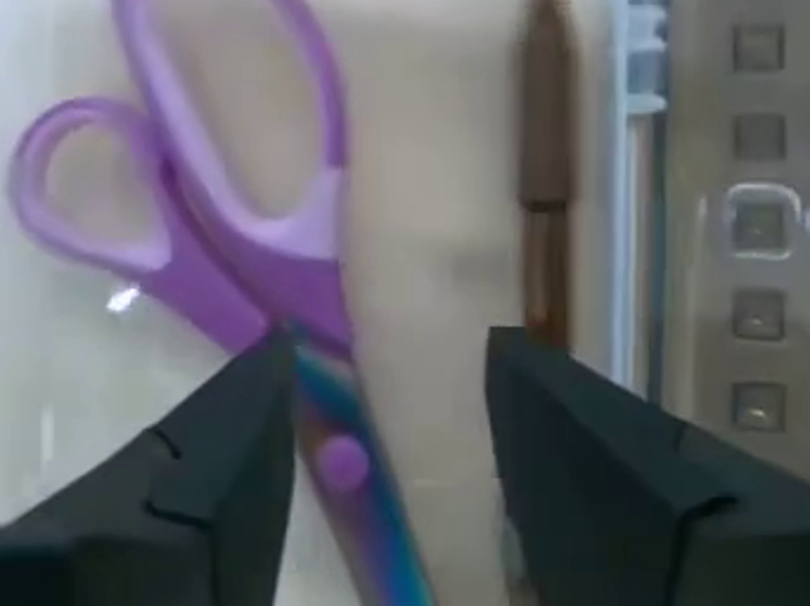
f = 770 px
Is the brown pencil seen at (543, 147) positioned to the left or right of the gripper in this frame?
Pretty sure it's right.
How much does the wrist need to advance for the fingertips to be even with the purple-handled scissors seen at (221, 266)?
5.9cm in the pointing direction.
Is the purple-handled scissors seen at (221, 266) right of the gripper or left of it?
Looks like left.
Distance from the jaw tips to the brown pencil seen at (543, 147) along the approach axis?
That'd be 6.0cm.
